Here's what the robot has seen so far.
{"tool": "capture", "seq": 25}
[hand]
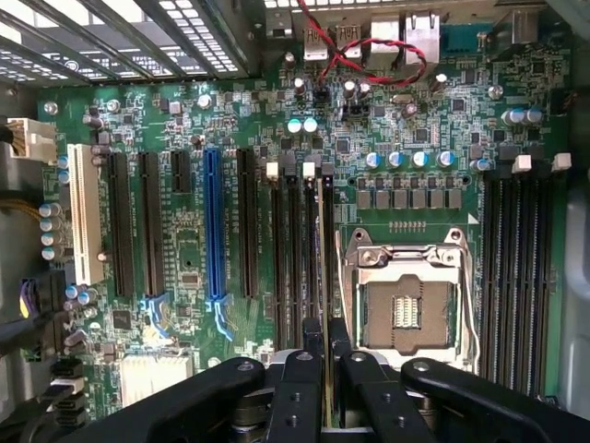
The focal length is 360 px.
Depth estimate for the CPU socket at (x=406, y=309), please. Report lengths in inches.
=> 8.6in
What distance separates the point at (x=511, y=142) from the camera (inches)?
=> 8.2in
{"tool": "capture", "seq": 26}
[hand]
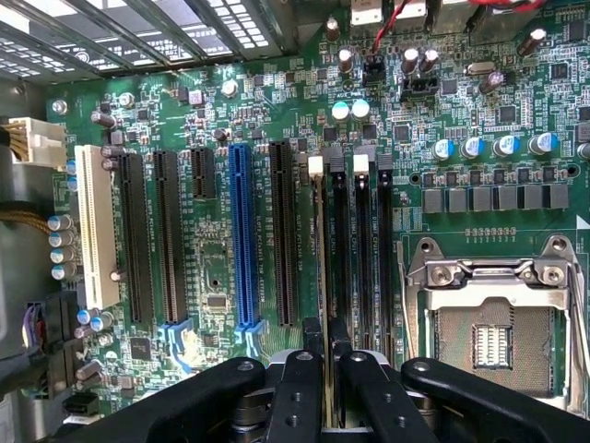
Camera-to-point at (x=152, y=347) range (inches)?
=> 7.9in
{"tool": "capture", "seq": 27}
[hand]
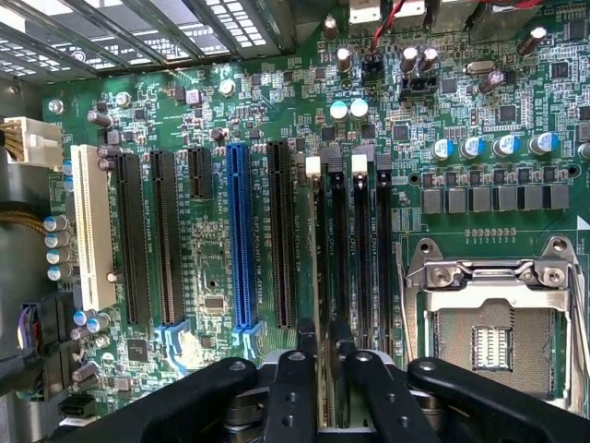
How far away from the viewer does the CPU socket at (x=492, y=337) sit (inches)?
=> 6.4in
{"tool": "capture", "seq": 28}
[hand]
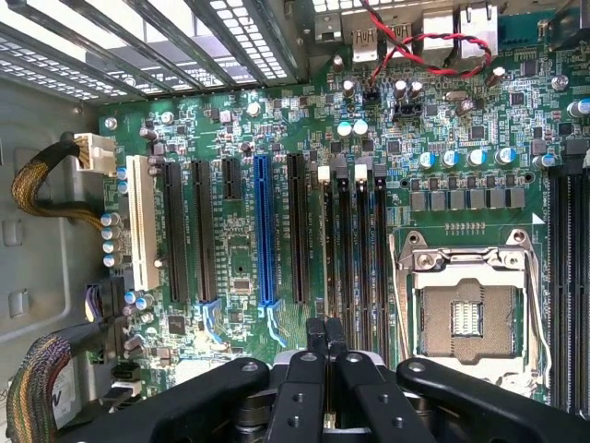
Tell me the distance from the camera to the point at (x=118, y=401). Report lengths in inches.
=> 9.5in
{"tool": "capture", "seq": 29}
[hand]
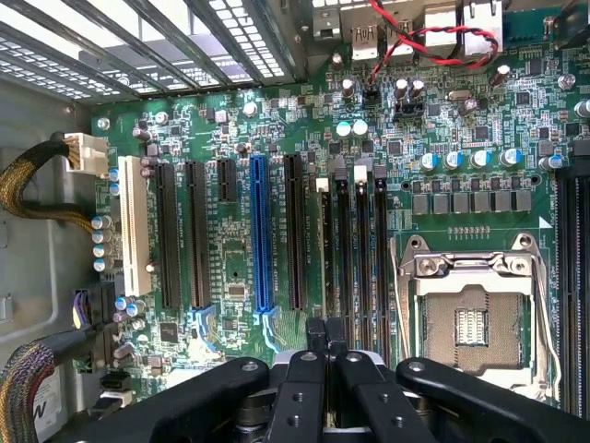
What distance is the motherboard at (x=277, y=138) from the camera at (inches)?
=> 8.5in
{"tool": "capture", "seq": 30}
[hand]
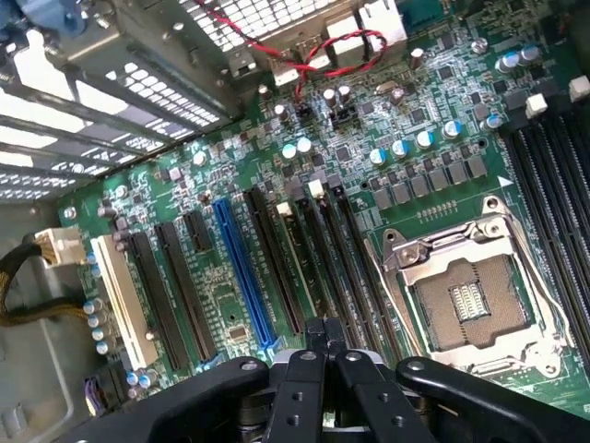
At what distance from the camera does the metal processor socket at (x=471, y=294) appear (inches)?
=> 7.8in
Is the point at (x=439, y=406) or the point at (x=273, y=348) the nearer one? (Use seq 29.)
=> The point at (x=439, y=406)
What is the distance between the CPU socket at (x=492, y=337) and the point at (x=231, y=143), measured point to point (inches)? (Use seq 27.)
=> 5.9in
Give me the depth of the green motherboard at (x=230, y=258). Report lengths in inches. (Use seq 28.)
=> 9.2in
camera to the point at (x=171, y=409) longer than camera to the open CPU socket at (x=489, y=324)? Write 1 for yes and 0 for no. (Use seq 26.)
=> 0
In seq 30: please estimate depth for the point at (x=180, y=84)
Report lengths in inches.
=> 6.1in
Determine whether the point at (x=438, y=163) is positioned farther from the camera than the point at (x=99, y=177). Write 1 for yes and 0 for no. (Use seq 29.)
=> 0
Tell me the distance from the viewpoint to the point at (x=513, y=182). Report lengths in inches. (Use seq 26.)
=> 6.3in
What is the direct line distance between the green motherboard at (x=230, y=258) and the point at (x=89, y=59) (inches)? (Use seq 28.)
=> 5.2in
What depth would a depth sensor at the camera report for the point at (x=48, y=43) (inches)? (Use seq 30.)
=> 4.5in
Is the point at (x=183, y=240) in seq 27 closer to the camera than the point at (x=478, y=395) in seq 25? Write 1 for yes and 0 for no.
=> 0
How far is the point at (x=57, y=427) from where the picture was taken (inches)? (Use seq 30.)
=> 8.1in
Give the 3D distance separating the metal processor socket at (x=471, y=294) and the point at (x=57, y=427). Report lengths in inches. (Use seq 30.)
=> 9.6in
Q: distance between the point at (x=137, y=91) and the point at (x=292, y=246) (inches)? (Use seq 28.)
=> 5.3in
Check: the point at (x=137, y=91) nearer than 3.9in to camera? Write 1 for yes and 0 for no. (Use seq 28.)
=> 0
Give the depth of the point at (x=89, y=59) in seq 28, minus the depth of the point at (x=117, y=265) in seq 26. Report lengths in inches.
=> -1.1in
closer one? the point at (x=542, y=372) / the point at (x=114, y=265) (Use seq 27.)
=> The point at (x=542, y=372)
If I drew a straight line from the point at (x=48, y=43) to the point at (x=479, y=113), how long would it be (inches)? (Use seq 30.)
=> 7.6in
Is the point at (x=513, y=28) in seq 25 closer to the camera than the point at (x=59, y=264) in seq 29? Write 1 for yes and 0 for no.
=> 1
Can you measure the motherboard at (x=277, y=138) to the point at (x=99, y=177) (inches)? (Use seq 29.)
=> 4.8in
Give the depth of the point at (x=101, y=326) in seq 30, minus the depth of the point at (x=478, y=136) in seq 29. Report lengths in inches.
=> 1.7in
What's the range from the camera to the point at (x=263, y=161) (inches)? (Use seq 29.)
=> 8.2in
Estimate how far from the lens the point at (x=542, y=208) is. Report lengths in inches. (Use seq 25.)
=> 8.0in
